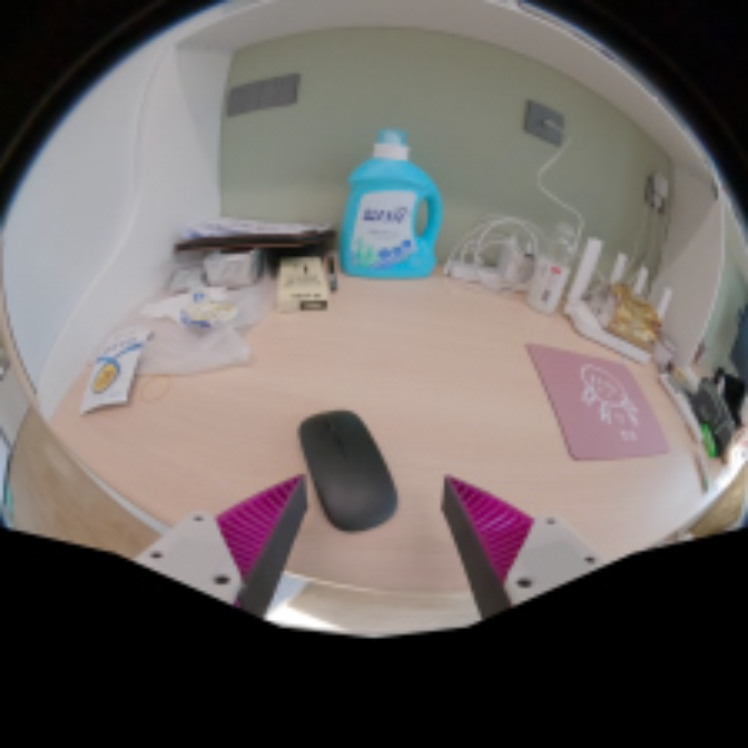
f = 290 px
Does the black computer mouse @ (x=352, y=479) fail to be nearer the lens than the blue detergent bottle @ (x=379, y=238)?
Answer:
No.
If a radar at the camera scanned the scene, which of the blue detergent bottle @ (x=379, y=238) or the black computer mouse @ (x=352, y=479) would give the longer echo delay?
Answer:
The blue detergent bottle.
